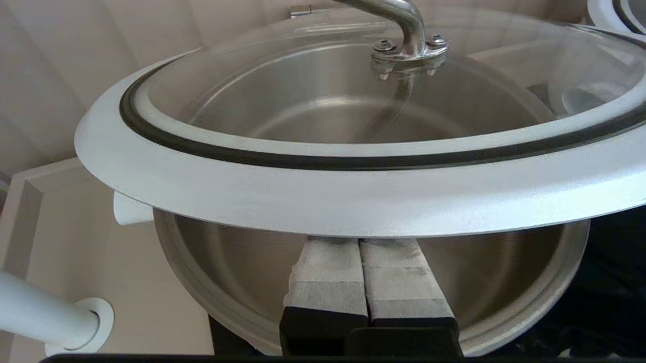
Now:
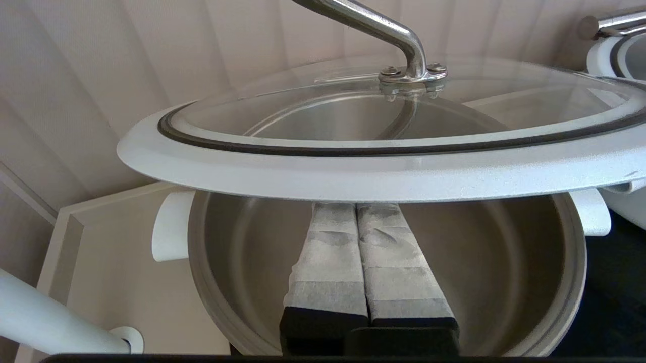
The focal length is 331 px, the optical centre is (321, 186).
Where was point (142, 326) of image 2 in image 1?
[112, 297]
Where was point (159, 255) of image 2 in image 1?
[123, 220]
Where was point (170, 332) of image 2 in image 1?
[143, 302]
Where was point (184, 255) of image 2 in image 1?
[150, 219]
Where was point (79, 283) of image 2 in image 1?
[39, 254]
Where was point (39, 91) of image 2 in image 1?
out of view
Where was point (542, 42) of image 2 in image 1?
out of view
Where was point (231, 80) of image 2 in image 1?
[201, 28]
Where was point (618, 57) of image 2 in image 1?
out of view
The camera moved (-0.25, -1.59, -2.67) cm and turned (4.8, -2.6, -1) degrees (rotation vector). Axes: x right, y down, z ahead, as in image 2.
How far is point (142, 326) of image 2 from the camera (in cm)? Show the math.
In image 1: (112, 297)
Lens distortion: small
Corrected for the turn = (112, 297) rotated by (-4.8, 2.6, 1) degrees = (124, 322)
Parallax in x = 124 - 142 = -18 px
Pixels from centre = 124 - 321 = -197 px
Depth = (focal length × move right - pixels from centre × move ahead) / parallax = (331 × (-0.25) - (-197) × (-2.67)) / (-18) = (-82.75 - 525.99) / (-18) = -608.74 / (-18) = 33.8 cm
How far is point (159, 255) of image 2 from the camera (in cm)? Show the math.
In image 1: (123, 220)
Lens distortion: small
Corrected for the turn = (123, 220) rotated by (-4.8, 2.6, 1) degrees = (140, 244)
Parallax in x = 140 - 159 = -19 px
Pixels from centre = 140 - 321 = -181 px
Depth = (focal length × move right - pixels from centre × move ahead) / parallax = (331 × (-0.25) - (-181) × (-2.67)) / (-19) = (-82.75 - 483.27) / (-19) = -566.02 / (-19) = 29.8 cm
